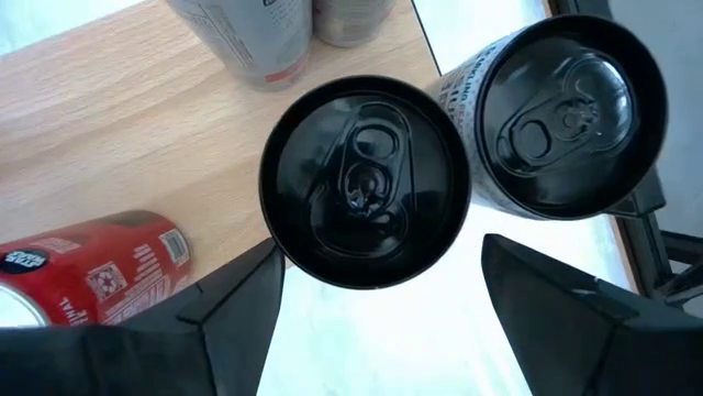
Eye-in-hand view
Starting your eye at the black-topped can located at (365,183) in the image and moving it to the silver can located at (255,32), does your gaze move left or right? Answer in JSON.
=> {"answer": "left"}
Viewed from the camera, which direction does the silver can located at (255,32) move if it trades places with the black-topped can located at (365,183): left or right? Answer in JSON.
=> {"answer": "right"}
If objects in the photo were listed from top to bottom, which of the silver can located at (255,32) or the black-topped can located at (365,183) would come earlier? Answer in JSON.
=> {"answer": "the silver can"}
